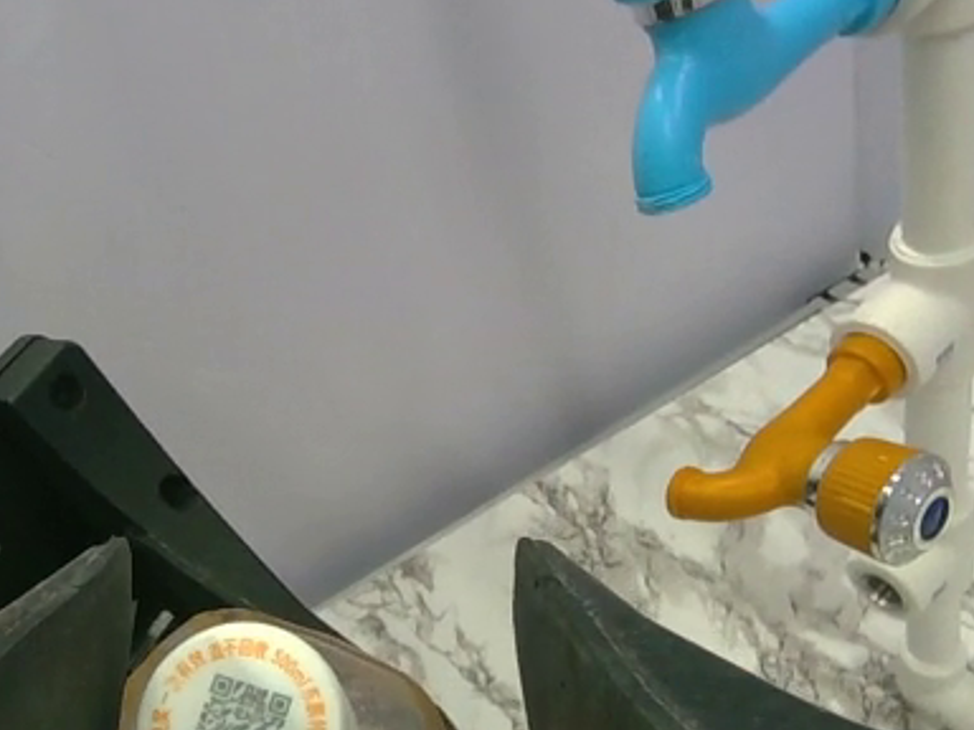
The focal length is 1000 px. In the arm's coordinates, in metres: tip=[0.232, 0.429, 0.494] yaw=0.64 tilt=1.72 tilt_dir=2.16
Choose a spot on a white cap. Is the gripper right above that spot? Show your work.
White cap: pixel (244, 721)
Spot straight below the gripper: (395, 709)
Gap right in the picture ≈ -0.010 m
Gap up in the picture ≈ -0.024 m
Picture right, in the arm's axes = (cos(yaw), sin(yaw)) = (cos(0.64), sin(0.64)) = (0.802, 0.597)
Picture up, in the arm's axes = (-sin(yaw), cos(yaw)) = (-0.597, 0.802)
Move = gap right * picture right + gap up * picture up = -0.010 * (0.802, 0.597) + (-0.024) * (-0.597, 0.802) = (0.006, -0.025) m
Goal = tip + move = (0.232, 0.429) + (0.006, -0.025) = (0.238, 0.404) m
Length of the move = sqrt(0.006^2 + (-0.025)^2) = 0.026 m
Lined up (within 0.02 m)? 0.026 >= 0.02, so no
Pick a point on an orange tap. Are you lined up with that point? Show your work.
Orange tap: pixel (866, 371)
Spot straight below the gripper: (395, 709)
Gap right in the picture ≈ 0.152 m
Gap up in the picture ≈ 0.190 m
Picture right, in the arm's axes = (cos(yaw), sin(yaw)) = (cos(0.64), sin(0.64)) = (0.802, 0.597)
Picture up, in the arm's axes = (-sin(yaw), cos(yaw)) = (-0.597, 0.802)
Move = gap right * picture right + gap up * picture up = 0.152 * (0.802, 0.597) + 0.190 * (-0.597, 0.802) = (0.008, 0.243) m
Goal = tip + move = (0.232, 0.429) + (0.008, 0.243) = (0.240, 0.672) m
Length of the move = sqrt(0.008^2 + 0.243^2) = 0.243 m
Lined up (within 0.02 m)? 0.243 >= 0.02, so no
